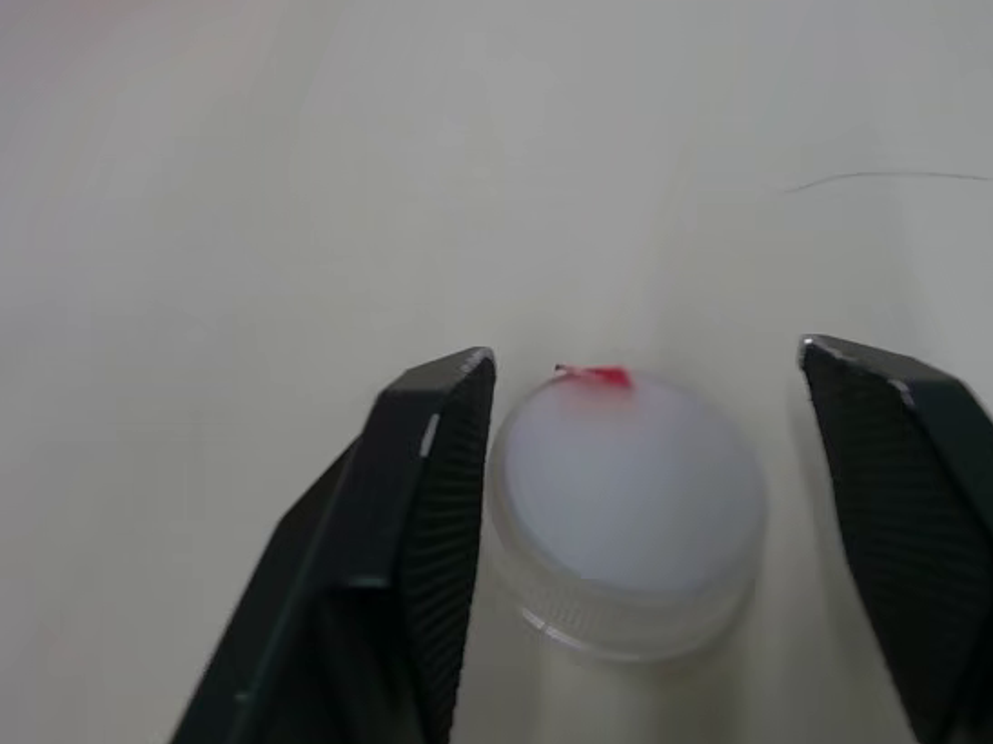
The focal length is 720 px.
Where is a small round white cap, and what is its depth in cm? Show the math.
Pixel: (627, 510)
Endpoints: (600, 656), (647, 375)
Span in the image = sqrt((647 - 600)**2 + (656 - 375)**2) = 285 px
Actual span ~ 3.8 cm
Distance = focal length * actual span / span in the image = 720 * 3.8 / 285 = 9.6 cm
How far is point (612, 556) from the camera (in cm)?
8.5
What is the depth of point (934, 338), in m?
0.13
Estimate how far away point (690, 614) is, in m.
0.09
